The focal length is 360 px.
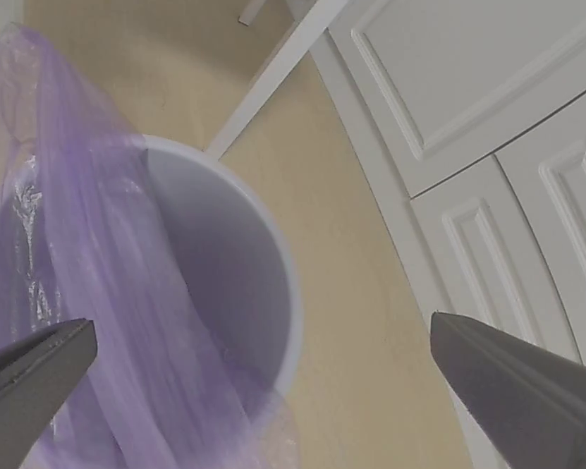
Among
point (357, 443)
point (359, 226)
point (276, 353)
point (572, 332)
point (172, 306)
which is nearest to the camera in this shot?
point (172, 306)

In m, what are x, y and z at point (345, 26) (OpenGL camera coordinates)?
(0.117, 0.423, -0.675)

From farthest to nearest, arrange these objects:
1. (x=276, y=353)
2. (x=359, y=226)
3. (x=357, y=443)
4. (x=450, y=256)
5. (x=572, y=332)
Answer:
(x=359, y=226) > (x=450, y=256) > (x=357, y=443) > (x=572, y=332) > (x=276, y=353)

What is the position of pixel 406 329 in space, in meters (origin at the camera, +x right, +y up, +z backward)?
(0.205, -0.175, -0.668)

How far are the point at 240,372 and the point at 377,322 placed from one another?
16.98 inches

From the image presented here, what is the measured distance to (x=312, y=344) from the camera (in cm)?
55.9

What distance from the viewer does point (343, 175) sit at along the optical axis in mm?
710

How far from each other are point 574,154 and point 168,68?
644 millimetres

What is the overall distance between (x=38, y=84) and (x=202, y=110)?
1.308 ft

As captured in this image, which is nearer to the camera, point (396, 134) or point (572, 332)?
point (572, 332)

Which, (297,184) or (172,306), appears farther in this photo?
(297,184)

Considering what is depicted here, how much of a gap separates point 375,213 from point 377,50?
31.6 centimetres

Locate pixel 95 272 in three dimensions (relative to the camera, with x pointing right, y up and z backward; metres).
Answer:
(-0.106, -0.025, -0.186)

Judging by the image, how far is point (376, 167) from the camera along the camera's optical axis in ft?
2.336

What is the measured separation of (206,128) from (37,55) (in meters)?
0.380

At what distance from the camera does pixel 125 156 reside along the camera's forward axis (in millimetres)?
233

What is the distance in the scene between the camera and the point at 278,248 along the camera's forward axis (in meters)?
0.285

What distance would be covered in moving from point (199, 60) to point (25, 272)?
551 millimetres

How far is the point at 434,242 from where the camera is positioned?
631 mm

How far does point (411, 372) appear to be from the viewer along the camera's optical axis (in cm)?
64.3

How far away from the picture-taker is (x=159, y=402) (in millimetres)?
196

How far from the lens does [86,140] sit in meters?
0.211

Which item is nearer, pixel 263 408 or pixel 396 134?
pixel 263 408
